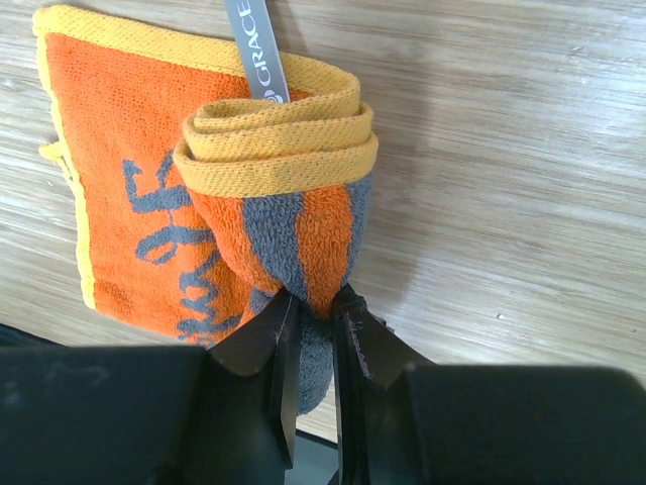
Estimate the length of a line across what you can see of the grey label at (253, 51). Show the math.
Actual size: about 1.2 cm
Edges: (240, 55), (277, 45)
Apparent size = sqrt((277 - 240)^2 + (55 - 45)^2) = 38 px
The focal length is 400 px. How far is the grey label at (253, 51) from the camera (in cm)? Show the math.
Distance from the camera = focal length * actual size / apparent size = 400 * 1.2 / 38 = 12.6 cm
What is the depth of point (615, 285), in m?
0.14
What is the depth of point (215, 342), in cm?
18.7
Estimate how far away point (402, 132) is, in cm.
12.8
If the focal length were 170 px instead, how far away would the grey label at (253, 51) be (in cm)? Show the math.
Distance from the camera = focal length * actual size / apparent size = 170 * 1.2 / 38 = 5.4 cm
